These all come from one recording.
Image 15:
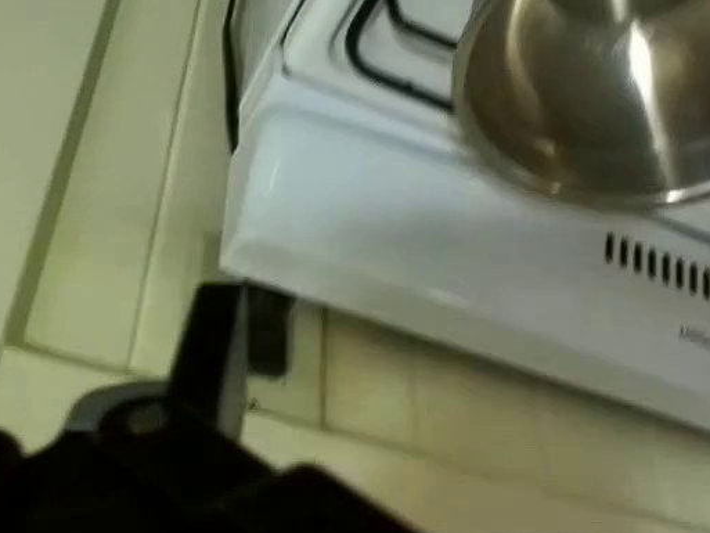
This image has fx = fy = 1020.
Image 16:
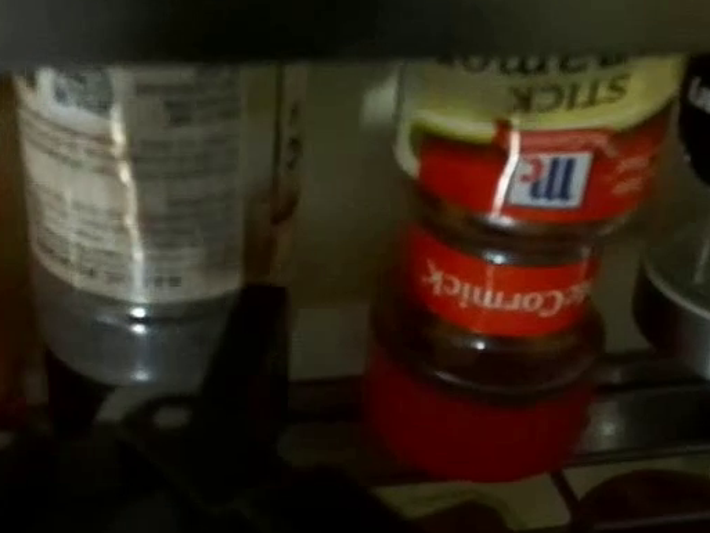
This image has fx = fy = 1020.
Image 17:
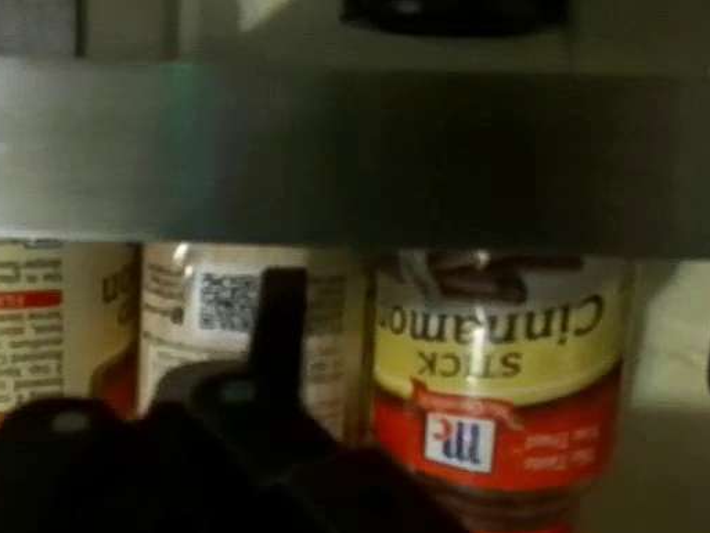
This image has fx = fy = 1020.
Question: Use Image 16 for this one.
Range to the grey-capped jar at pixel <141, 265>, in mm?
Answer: 142 millimetres

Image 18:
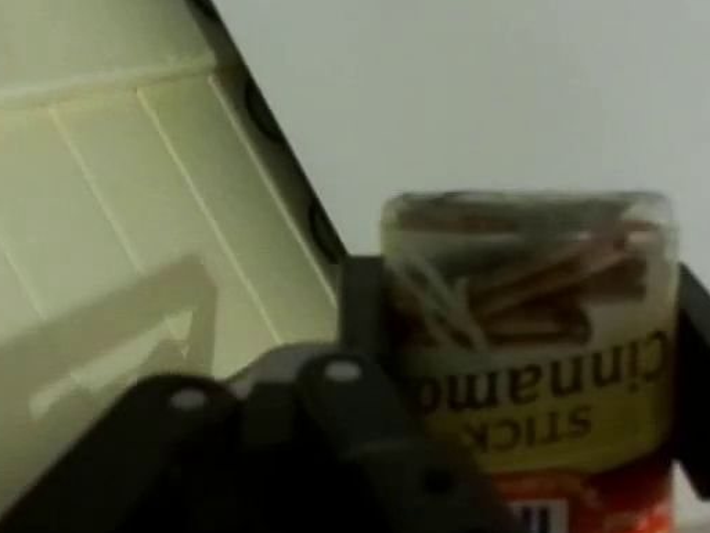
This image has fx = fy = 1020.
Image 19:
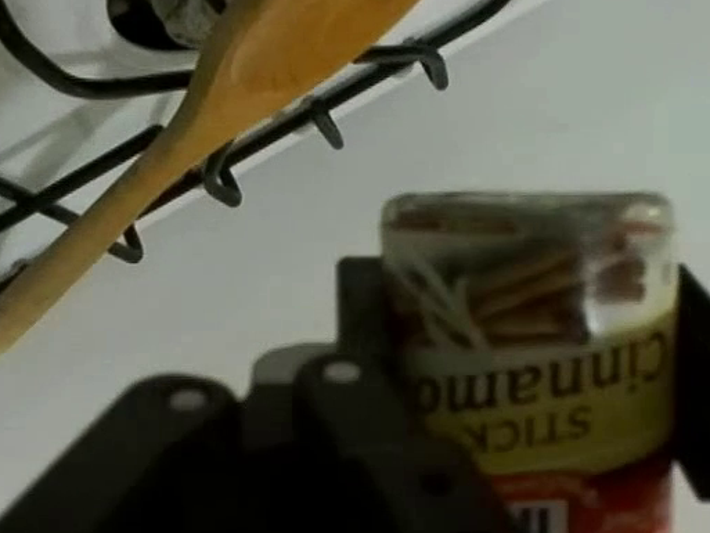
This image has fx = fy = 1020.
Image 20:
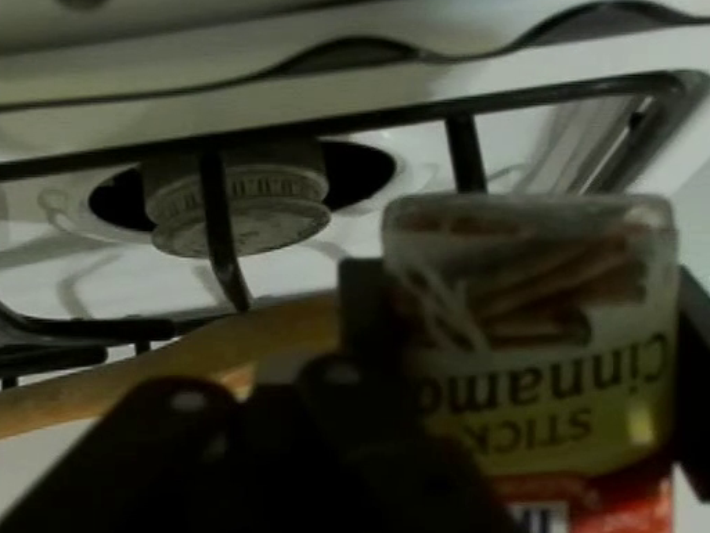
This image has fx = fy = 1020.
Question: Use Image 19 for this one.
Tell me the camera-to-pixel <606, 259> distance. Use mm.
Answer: 138 millimetres

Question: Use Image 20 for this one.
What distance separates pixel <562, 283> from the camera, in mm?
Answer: 143 millimetres

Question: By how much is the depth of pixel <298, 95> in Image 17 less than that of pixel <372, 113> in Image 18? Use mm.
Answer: 513 millimetres

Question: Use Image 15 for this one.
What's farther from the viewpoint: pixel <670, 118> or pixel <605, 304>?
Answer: pixel <605, 304>

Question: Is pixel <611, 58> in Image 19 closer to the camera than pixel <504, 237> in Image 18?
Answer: no

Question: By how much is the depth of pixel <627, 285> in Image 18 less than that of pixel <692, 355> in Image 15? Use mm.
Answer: 539 millimetres

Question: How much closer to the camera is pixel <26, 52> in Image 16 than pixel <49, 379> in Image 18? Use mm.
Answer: 410 millimetres

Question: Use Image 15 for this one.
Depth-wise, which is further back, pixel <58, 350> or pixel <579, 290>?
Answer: pixel <579, 290>

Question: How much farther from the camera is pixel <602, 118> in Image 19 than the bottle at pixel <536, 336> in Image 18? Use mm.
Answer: 395 millimetres

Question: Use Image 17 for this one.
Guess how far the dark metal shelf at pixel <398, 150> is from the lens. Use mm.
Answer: 133 millimetres

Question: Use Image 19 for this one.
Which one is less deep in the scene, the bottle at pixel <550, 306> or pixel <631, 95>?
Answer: the bottle at pixel <550, 306>

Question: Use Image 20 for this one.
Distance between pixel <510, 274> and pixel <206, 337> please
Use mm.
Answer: 139 millimetres

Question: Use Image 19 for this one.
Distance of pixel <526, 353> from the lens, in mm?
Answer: 139 millimetres

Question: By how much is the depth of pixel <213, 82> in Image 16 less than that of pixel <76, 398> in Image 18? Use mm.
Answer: 380 millimetres

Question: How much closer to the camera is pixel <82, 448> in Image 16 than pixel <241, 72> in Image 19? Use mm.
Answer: 222 millimetres

